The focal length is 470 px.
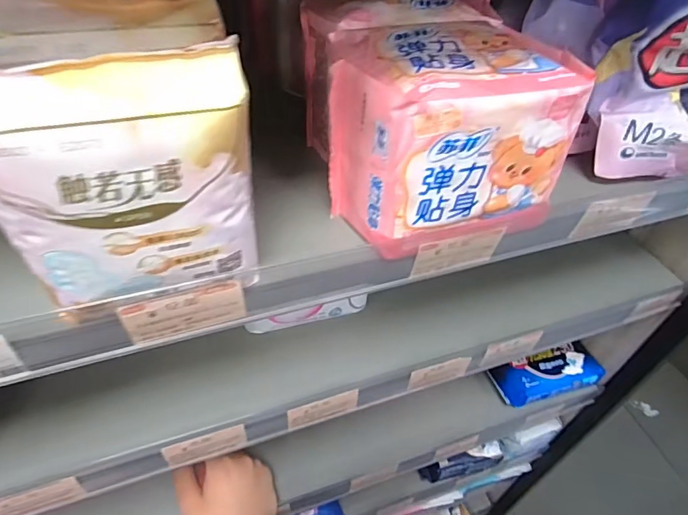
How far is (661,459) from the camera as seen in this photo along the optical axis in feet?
5.51

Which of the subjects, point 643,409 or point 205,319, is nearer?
point 205,319

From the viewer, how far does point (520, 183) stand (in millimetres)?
245

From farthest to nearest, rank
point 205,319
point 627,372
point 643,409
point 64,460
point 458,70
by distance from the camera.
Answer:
point 643,409 → point 627,372 → point 64,460 → point 205,319 → point 458,70

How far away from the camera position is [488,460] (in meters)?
0.66

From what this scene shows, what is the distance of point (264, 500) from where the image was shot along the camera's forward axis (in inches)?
17.73

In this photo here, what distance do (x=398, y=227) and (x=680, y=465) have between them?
195.0cm

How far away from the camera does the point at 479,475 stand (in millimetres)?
694

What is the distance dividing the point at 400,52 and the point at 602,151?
0.530ft

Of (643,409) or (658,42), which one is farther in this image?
(643,409)

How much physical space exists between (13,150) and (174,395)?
0.34 m

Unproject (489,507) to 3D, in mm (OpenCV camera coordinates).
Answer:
(284, 489, 924)

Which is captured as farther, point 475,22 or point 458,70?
point 475,22

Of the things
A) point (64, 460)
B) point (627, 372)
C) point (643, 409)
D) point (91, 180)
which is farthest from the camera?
point (643, 409)

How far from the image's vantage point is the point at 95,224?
0.562 feet

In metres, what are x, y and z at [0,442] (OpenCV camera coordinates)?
(-0.240, 0.130, 0.331)

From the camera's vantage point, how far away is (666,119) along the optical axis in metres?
0.29

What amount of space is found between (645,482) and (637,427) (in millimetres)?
232

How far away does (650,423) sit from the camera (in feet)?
5.51

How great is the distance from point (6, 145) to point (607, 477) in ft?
7.26

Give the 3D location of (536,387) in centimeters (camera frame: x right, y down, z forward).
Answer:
(23.2, 15.6, 56.9)

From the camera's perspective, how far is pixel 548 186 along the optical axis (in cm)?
25.5

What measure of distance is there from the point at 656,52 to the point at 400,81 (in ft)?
0.56
